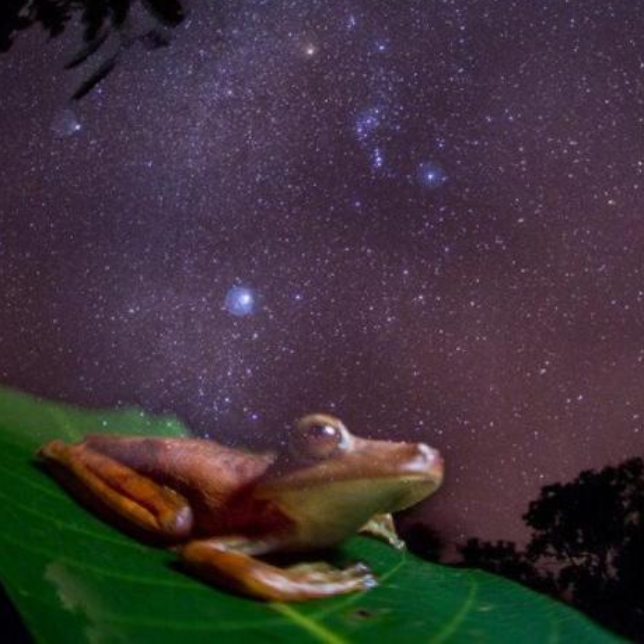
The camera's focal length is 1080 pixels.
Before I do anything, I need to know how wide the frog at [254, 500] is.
0.8 inches
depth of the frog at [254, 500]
5.8 inches
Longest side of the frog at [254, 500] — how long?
2.0 inches
